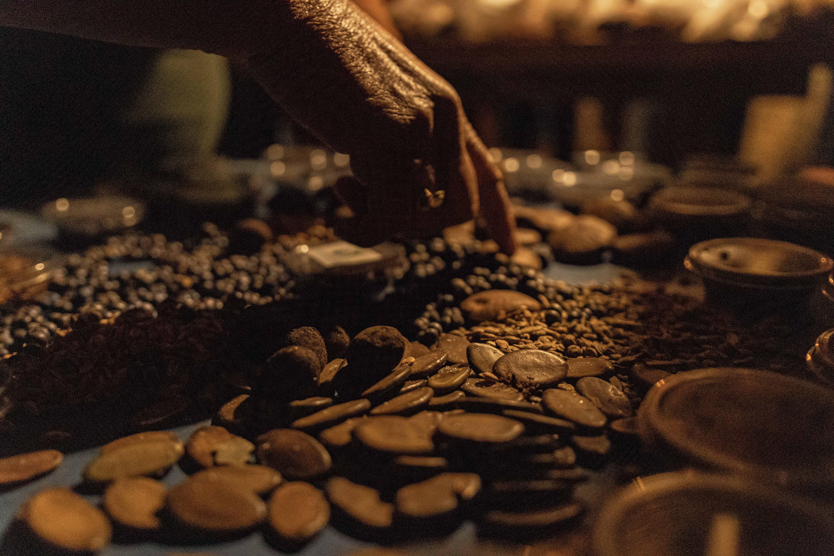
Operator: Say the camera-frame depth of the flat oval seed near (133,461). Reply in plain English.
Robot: The flat oval seed near (133,461) lies at roughly 23.5 cm from the camera.
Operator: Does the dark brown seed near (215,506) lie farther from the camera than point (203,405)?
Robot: No
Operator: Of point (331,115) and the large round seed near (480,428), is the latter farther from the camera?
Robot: No
